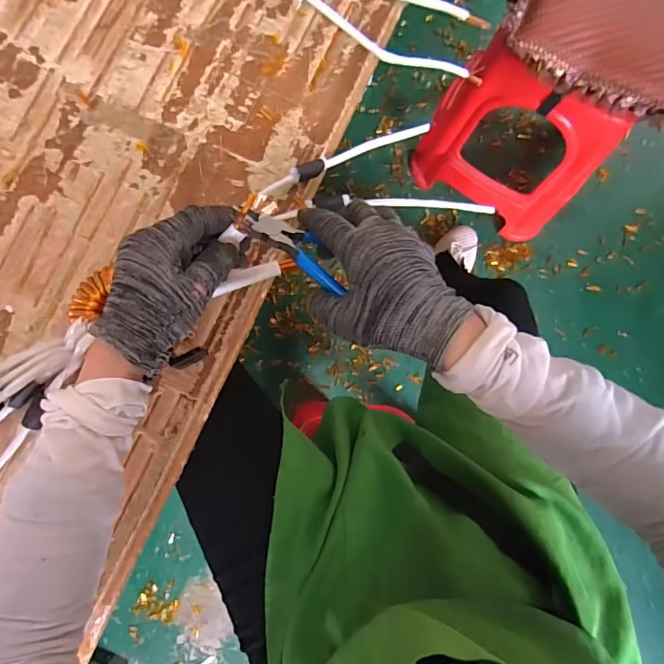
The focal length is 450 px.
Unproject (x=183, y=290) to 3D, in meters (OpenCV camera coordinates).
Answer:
(-0.101, -0.028, 0.298)

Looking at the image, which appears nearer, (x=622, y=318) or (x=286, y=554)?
(x=286, y=554)

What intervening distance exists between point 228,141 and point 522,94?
0.62m

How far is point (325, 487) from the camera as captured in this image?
491mm

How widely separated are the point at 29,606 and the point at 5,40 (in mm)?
506

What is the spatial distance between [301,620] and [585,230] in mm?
1143

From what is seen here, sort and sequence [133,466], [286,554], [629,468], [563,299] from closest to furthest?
[629,468] < [133,466] < [286,554] < [563,299]

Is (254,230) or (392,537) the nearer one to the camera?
(254,230)

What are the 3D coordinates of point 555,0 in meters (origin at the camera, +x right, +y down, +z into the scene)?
(0.351, -0.524, 0.743)

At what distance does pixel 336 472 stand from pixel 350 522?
70 mm

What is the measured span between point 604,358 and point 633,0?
0.77 meters

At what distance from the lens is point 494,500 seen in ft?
1.58

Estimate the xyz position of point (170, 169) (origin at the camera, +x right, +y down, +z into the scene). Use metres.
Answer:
(-0.156, -0.155, 0.426)

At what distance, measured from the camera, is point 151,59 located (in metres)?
0.44

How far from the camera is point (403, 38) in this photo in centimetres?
123.6

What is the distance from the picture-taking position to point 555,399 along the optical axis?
0.29 m

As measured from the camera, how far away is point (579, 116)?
837 millimetres

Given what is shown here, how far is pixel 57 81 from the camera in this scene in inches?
17.02

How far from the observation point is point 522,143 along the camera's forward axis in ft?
3.97

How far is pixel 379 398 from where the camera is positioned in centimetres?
111.0

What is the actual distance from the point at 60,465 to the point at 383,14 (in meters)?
0.49

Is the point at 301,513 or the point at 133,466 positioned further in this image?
the point at 301,513

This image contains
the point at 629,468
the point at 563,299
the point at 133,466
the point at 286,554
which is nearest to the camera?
the point at 629,468
